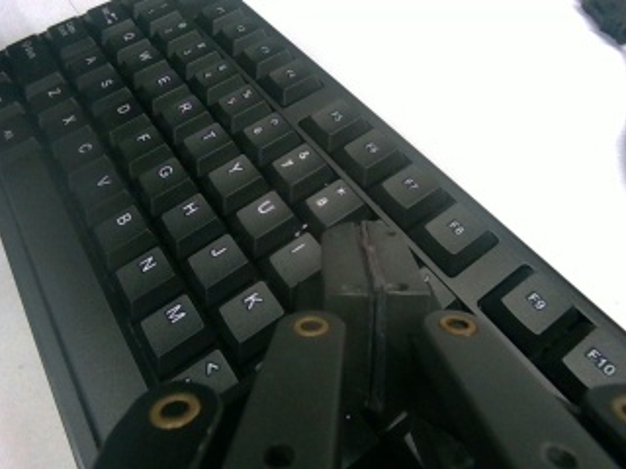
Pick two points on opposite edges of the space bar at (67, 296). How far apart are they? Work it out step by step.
Real span ≈ 1.5 cm
Edges: (47, 305), (98, 285)
Span in pixels = √((98 - 47)² + (305 - 285)²) = 55 px
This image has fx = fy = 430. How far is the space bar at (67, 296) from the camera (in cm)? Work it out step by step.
Distance = focal length · real span / span in pixels = 430 · 1.5 / 55 = 11.7 cm
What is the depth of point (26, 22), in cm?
22.5
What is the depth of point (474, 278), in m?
0.115
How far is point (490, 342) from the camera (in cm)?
6.5
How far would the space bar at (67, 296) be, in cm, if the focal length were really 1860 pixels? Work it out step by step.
Distance = focal length · real span / span in pixels = 1860 · 1.5 / 55 = 50.7 cm
